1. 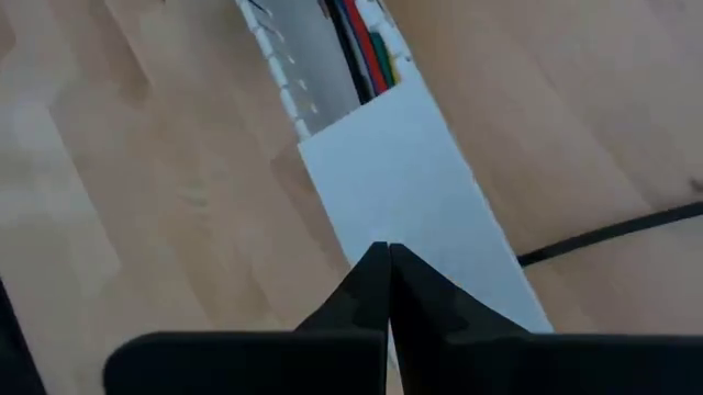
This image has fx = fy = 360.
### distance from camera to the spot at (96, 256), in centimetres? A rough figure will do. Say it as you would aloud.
twenty-six centimetres

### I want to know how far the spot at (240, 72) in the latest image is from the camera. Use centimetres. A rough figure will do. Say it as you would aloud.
twenty-two centimetres

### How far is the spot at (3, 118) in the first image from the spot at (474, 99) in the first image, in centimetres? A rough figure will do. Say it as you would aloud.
thirty-eight centimetres

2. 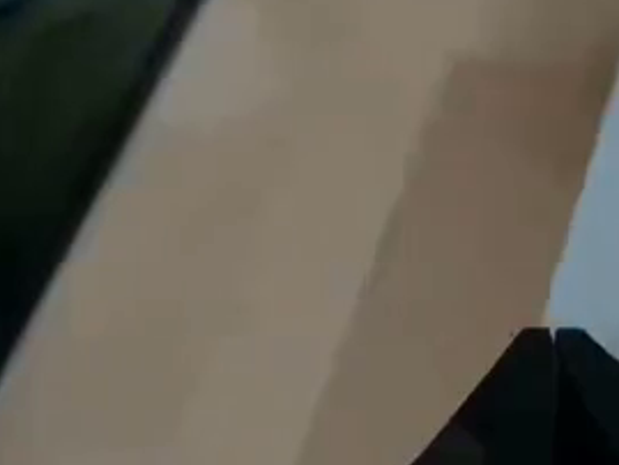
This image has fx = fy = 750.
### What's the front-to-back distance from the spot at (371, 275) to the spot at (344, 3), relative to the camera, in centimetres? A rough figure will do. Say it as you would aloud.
six centimetres

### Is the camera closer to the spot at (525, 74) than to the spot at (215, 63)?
yes

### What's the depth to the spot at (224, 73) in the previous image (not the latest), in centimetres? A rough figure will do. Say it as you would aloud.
twenty-two centimetres

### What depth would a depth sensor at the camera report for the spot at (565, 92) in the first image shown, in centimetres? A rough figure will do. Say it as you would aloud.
fifteen centimetres

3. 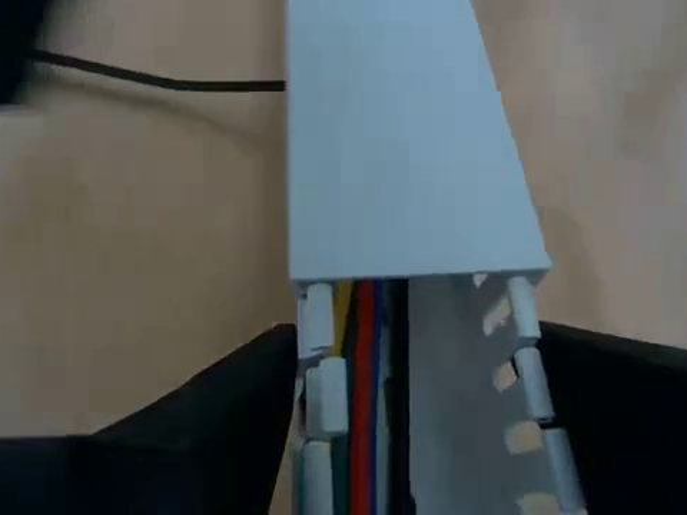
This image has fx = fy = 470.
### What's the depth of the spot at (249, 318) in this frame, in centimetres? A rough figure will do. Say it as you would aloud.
thirteen centimetres

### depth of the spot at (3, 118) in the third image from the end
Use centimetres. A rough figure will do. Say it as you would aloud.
thirty centimetres

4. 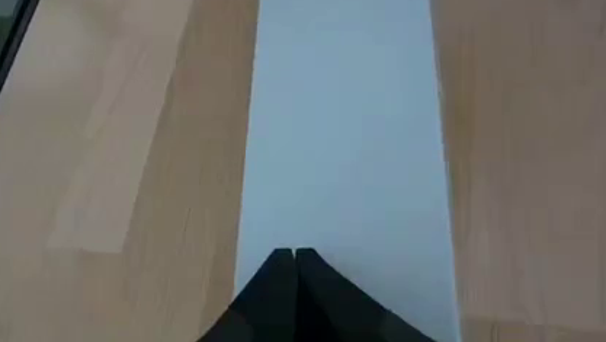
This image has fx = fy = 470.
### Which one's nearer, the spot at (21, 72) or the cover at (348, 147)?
the cover at (348, 147)

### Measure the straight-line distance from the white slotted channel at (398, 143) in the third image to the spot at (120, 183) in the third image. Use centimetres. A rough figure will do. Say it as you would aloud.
nine centimetres

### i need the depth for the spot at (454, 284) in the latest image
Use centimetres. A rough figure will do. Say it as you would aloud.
nine centimetres

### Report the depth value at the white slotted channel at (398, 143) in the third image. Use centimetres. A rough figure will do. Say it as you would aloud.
ten centimetres

